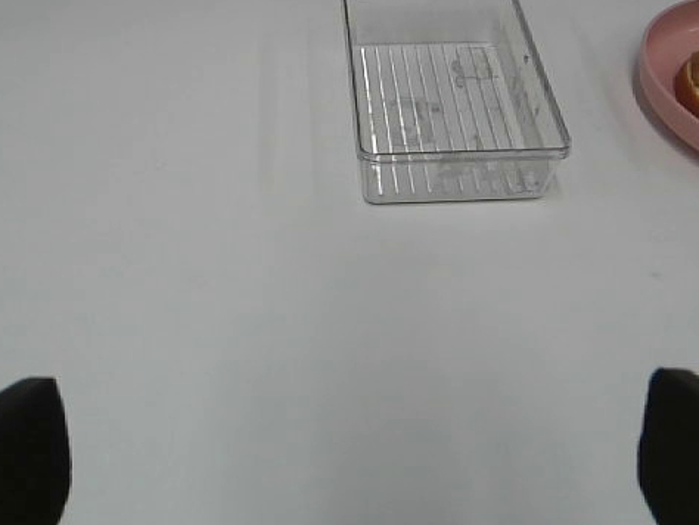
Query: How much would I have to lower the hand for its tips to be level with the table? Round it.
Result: 24 centimetres
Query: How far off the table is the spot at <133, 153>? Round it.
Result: 0 centimetres
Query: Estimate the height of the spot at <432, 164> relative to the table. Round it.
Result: 4 centimetres
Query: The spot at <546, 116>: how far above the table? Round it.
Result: 4 centimetres
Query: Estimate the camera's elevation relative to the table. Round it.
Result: 35 centimetres
